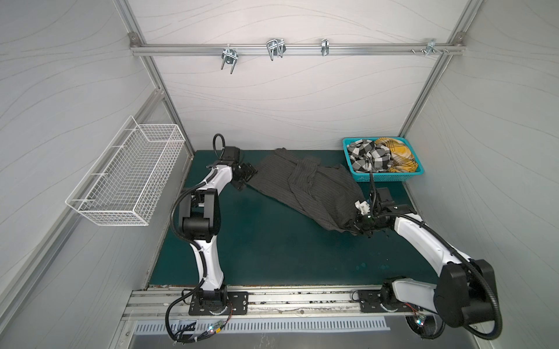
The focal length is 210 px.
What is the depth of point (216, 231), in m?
0.569
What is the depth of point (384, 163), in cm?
104.5
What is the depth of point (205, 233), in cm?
55.7
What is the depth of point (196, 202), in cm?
59.1
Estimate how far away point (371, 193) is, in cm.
73.0
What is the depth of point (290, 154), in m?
1.228
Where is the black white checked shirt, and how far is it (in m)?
(366, 156), 1.119 m
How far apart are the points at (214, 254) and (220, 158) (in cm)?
36.9
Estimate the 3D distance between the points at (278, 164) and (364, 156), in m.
0.467
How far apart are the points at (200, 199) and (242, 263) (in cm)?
38.8
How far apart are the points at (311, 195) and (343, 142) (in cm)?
35.1
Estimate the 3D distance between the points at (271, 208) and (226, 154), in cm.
36.5
